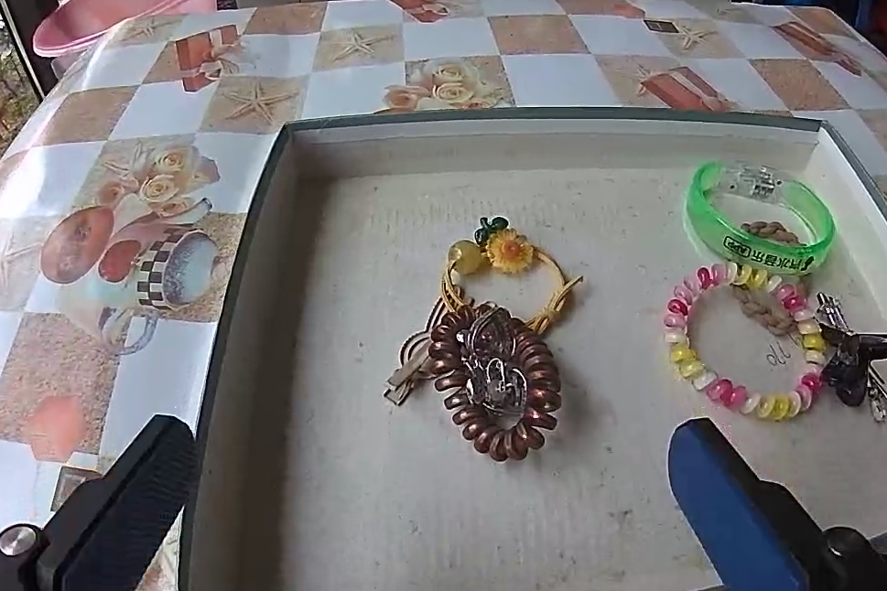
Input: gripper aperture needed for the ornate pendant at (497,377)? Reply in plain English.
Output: Roughly 39 mm.
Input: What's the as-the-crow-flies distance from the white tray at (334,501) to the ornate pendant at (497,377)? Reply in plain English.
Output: That's roughly 68 mm.
